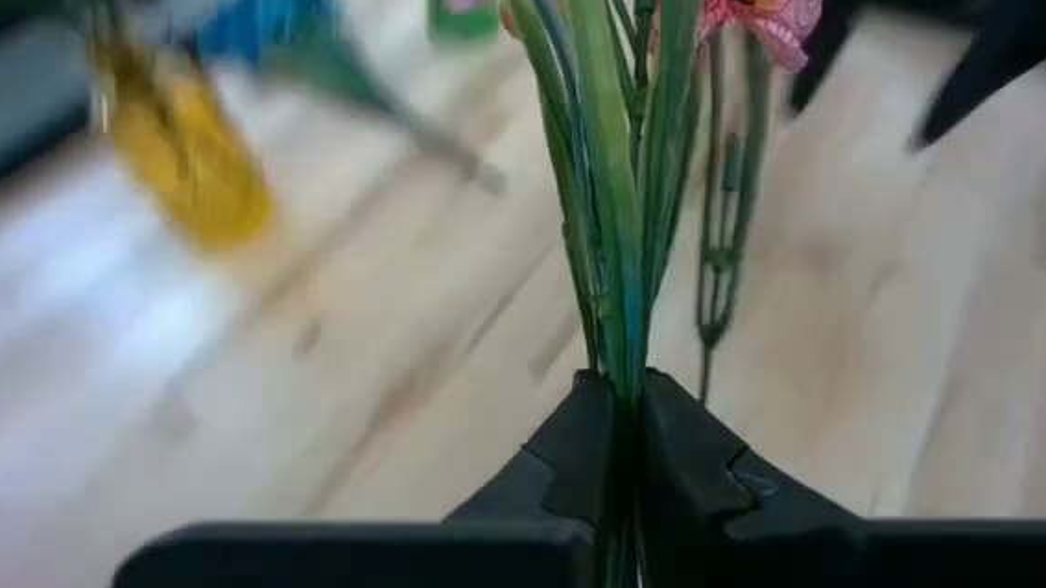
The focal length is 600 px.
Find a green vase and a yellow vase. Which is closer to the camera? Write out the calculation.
Green vase: pixel (469, 26), depth ~ 49.2 cm
Yellow vase: pixel (161, 115), depth ~ 31.7 cm
Depths: 31.7 < 49.2
Closer to the camera: yellow vase
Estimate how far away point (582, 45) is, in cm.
9.8
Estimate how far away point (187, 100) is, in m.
0.323
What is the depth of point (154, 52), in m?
0.312
